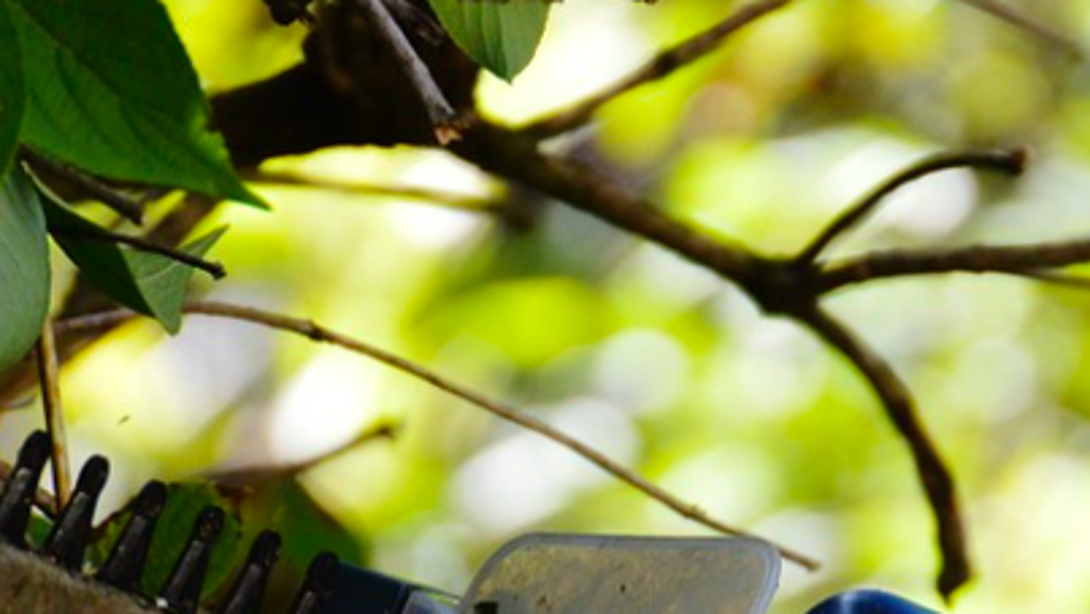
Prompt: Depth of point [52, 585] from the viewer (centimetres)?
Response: about 90.7 cm

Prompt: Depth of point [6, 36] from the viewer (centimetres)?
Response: about 78.1 cm

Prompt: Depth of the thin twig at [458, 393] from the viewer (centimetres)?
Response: about 111.1 cm

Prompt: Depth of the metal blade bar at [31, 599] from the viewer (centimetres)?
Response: about 90.5 cm

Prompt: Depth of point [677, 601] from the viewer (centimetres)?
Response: about 95.3 cm

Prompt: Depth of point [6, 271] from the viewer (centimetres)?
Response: about 84.1 cm

